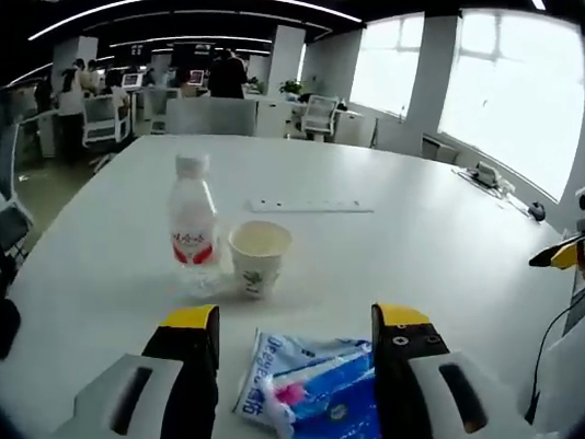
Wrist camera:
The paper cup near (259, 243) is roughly 56 mm across.
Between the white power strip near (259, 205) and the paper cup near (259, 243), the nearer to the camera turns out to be the paper cup.
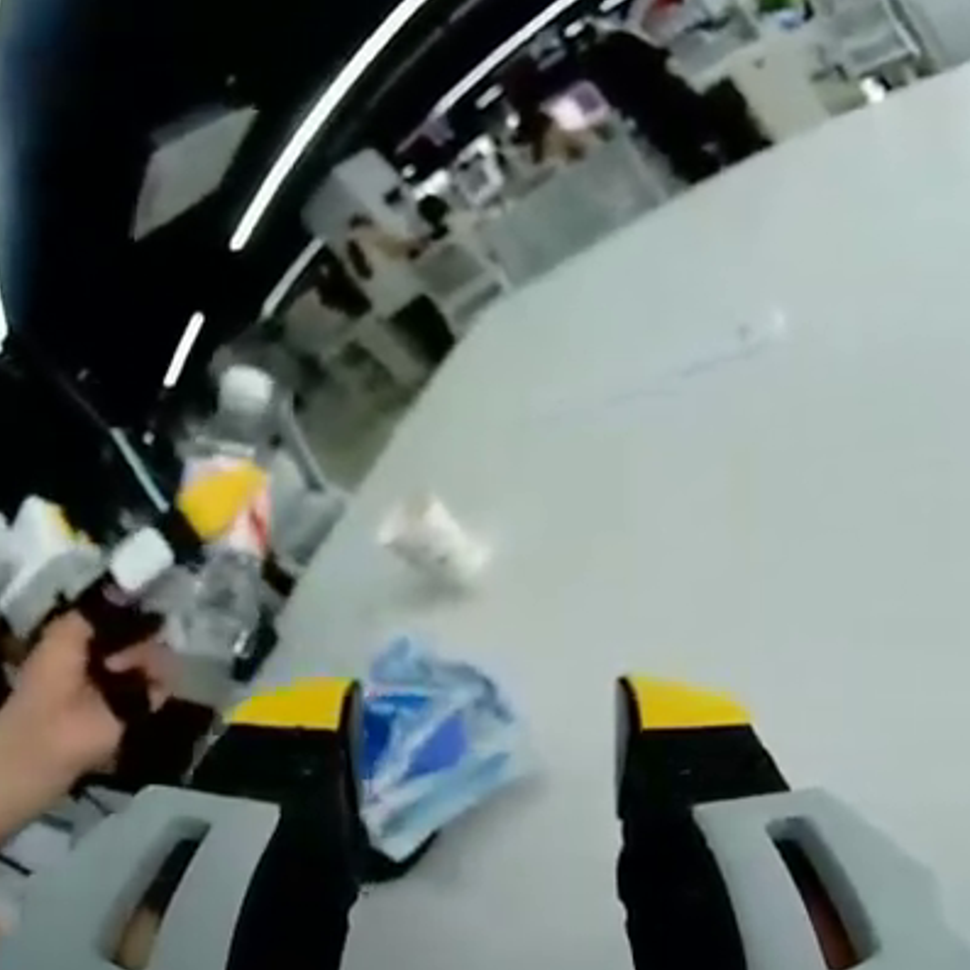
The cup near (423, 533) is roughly 56 mm across.
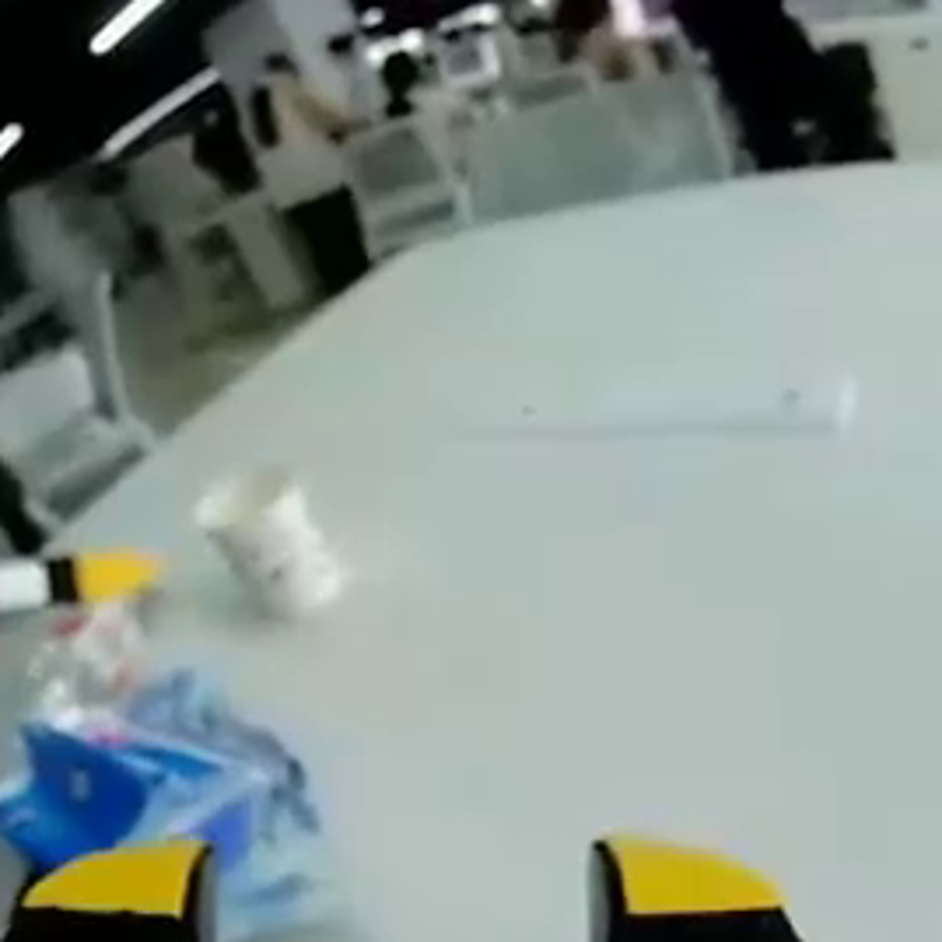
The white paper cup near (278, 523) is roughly 57 mm across.
